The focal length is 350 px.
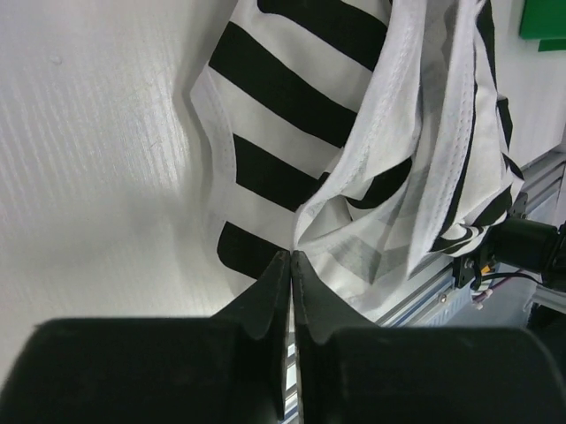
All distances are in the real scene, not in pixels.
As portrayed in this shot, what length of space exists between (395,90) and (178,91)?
9.4cm

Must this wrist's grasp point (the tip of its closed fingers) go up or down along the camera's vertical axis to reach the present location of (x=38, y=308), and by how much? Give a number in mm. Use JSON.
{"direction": "down", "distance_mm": 20}

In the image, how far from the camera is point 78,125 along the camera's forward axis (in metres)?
0.132

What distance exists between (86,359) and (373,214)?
0.161 meters

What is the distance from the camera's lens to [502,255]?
0.429 metres

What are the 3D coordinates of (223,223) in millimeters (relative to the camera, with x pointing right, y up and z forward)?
(-33, -6, 176)

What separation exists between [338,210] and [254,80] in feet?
0.260

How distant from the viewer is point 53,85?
0.124 metres

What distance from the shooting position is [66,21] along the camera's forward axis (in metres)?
0.121

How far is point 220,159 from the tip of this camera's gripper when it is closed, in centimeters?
5.7

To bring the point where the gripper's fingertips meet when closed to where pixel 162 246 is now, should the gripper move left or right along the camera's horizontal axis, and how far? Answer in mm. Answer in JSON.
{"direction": "left", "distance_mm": 62}

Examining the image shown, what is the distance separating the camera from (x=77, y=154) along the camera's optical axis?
13.4 cm

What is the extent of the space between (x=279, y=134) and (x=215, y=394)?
0.144 meters

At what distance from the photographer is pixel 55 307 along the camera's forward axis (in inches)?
5.64

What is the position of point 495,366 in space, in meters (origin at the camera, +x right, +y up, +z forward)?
(0.019, -0.014, 0.031)

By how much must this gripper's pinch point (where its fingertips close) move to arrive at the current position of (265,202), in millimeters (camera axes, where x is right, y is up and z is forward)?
(-12, 24, 26)

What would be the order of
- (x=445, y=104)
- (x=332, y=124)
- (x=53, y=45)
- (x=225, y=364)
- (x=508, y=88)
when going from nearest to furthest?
1. (x=225, y=364)
2. (x=53, y=45)
3. (x=445, y=104)
4. (x=332, y=124)
5. (x=508, y=88)

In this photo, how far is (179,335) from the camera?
0.108ft

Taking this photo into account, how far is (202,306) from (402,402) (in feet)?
0.577

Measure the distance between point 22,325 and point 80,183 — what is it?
62 millimetres

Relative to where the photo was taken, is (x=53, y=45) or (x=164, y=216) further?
(x=164, y=216)

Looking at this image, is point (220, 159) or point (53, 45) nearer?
point (53, 45)

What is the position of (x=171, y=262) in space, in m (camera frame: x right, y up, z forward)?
(-0.058, -0.025, 0.172)

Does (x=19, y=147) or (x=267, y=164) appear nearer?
(x=19, y=147)

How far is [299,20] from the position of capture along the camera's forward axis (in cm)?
14.4

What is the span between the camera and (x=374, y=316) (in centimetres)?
32.1

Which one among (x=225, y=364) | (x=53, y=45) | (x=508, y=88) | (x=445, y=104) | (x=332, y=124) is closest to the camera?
(x=225, y=364)
